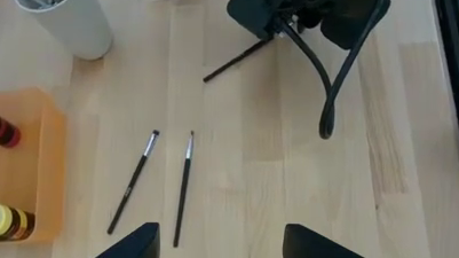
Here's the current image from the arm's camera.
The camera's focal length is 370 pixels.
Q1. If the image were rotated by two quarter turns, would the pale cup at (64, 10) sit on the right or left?
A1. right

Q2. To blur out the pale cup at (64, 10) for privacy, which half of the image should I blur, right or left?
A2. left

Q3. Cutting the print down the middle and keeping only the left piece, would you still have most of the orange tray at (46, 161)?
A3. yes

